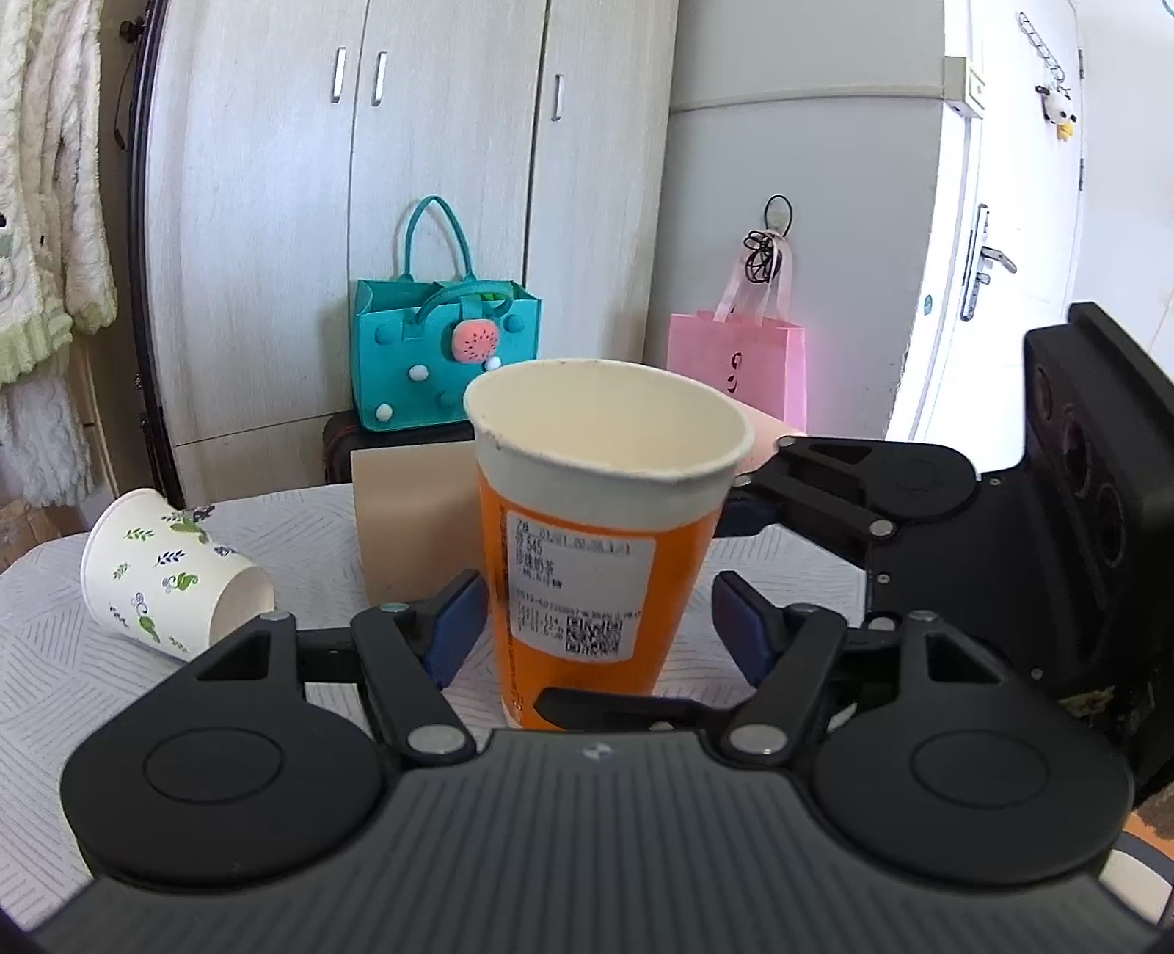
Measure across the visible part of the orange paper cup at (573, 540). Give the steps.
Physical size ≈ 6.5 cm
Edge pixels: (487, 551), (715, 523)
Size in pixels = sqrt((715 - 487)^2 + (551 - 523)^2) = 230 px
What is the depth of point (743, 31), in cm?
88.2
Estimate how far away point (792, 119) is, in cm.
85.7
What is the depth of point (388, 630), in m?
0.092
